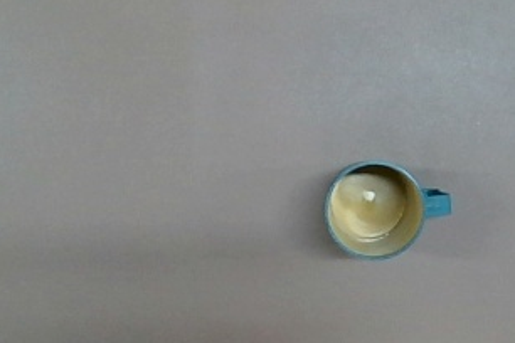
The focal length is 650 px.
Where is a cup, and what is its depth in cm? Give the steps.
Location: (379, 207)
Edge pixels: (332, 185), (418, 236)
Size in the image = √((418 - 332)² + (236 - 185)²) = 100 px
Real size ≈ 9.5 cm
Distance from the camera = focal length × real size / size in the image = 650 × 9.5 / 100 = 61.8 cm
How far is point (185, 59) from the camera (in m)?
0.603
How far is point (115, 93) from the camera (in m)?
0.610
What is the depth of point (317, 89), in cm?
60.5
